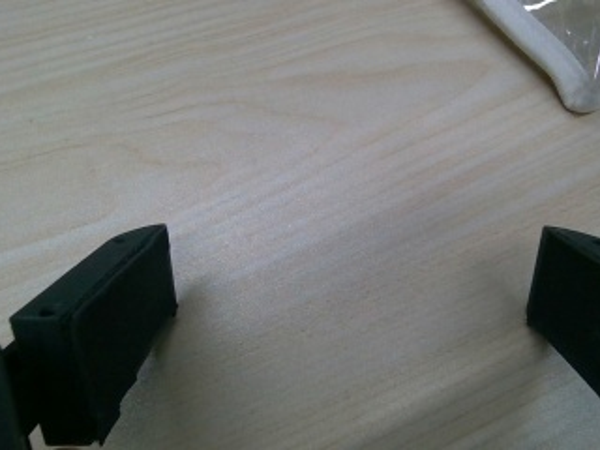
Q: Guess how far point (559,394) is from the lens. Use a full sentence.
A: The distance from the camera to point (559,394) is 9.1 cm.
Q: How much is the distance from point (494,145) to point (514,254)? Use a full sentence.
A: The distance separating point (494,145) and point (514,254) is roughly 3.6 cm.
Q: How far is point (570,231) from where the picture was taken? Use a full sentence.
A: In this image, the depth of point (570,231) is roughly 7.9 cm.
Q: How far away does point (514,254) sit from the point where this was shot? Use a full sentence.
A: The distance between the lens and point (514,254) is 10.6 cm.
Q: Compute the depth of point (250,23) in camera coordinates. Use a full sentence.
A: From the lens, point (250,23) is about 15.0 cm away.
